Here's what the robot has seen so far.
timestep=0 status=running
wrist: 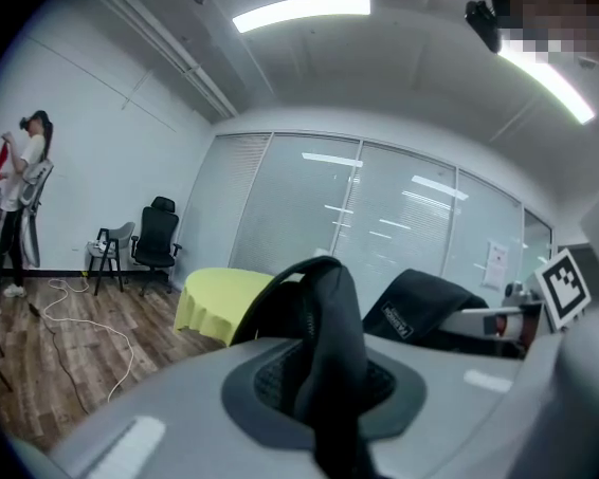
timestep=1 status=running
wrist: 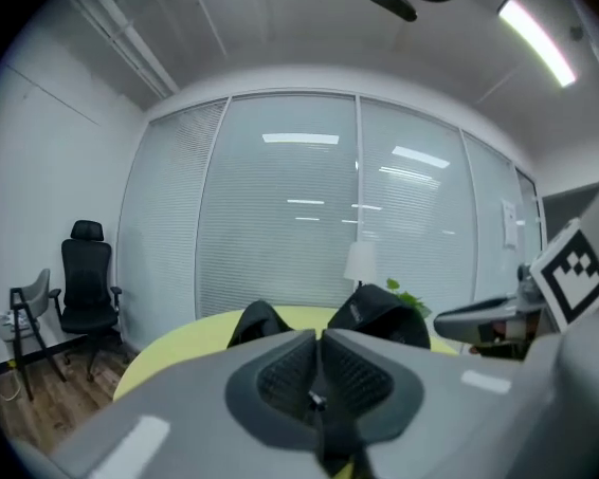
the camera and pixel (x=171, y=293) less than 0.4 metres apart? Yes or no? No.
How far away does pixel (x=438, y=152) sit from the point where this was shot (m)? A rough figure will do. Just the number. 1.0
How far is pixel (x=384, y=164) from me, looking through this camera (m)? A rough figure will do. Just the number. 1.0
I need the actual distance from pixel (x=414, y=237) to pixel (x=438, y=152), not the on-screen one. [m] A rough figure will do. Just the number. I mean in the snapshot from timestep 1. 0.8
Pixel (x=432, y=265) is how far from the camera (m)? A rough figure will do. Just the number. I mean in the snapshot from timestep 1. 0.9
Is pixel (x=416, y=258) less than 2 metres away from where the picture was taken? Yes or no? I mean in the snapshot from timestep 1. Yes.
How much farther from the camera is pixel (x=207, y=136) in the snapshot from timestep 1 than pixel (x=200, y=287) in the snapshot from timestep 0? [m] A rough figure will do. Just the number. 0.4
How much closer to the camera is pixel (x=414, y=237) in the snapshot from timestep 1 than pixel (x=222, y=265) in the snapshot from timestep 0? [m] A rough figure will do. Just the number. 0.9
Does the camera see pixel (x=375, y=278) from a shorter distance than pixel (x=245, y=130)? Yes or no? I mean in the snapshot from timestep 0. Yes.
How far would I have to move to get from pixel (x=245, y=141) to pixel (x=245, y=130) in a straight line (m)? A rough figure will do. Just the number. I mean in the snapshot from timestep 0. 0.2
